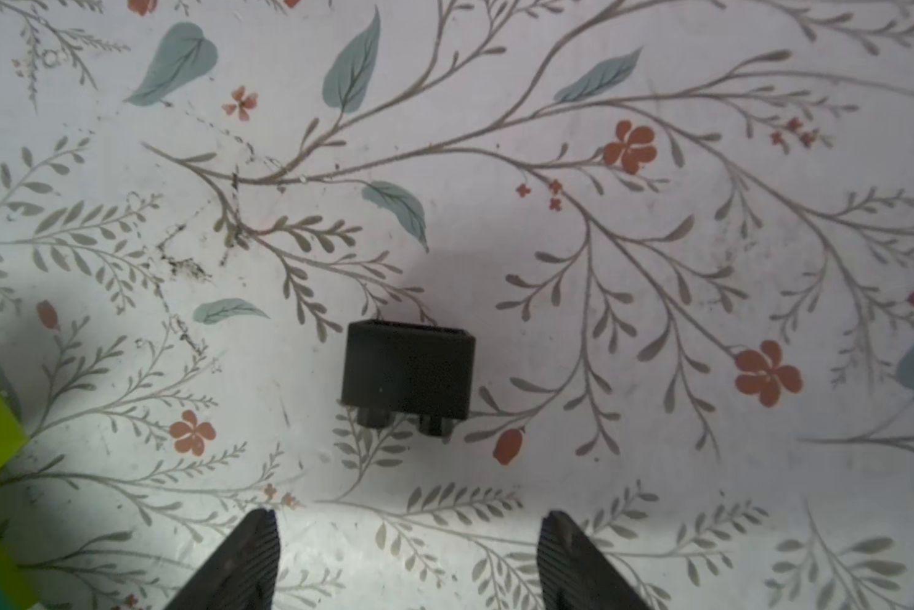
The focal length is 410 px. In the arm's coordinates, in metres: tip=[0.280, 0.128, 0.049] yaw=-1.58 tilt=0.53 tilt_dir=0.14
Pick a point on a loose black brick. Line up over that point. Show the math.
Loose black brick: at (407, 374)
Where the gripper would land: (420, 477)
Gap right in the image ≈ -0.002 m
Gap up in the image ≈ 0.034 m
Image right, in the arm's axes = (cos(yaw), sin(yaw)) = (cos(-1.58), sin(-1.58)) = (-0.009, -1.000)
Image up, in the arm's axes = (-sin(yaw), cos(yaw)) = (1.000, -0.009)
Move = gap right × image right + gap up × image up = -0.002 × (-0.009, -1.000) + 0.034 × (1.000, -0.009) = (0.034, 0.002) m
Target = tip + move = (0.280, 0.128) + (0.034, 0.002) = (0.314, 0.130) m
Distance to move = √(0.034² + 0.002²) = 0.034 m
Lined up to begin with (within 0.02 m)? 0.034 ≥ 0.02, so no
